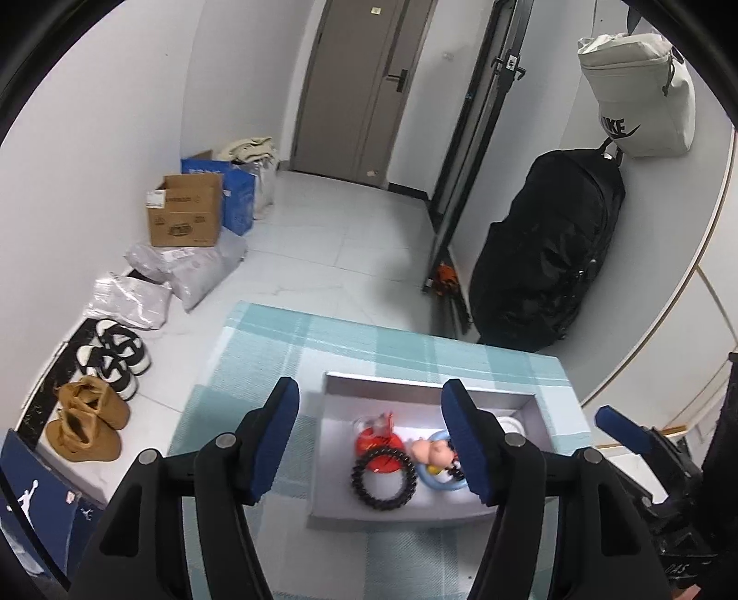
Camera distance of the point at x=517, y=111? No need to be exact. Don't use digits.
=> seventy-eight centimetres
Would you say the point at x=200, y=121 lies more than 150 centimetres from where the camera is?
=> no
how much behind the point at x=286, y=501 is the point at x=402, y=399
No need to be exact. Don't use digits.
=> four centimetres
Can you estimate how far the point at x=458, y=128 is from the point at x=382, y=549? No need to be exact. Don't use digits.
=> two hundred nine centimetres
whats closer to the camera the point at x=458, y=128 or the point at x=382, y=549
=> the point at x=382, y=549
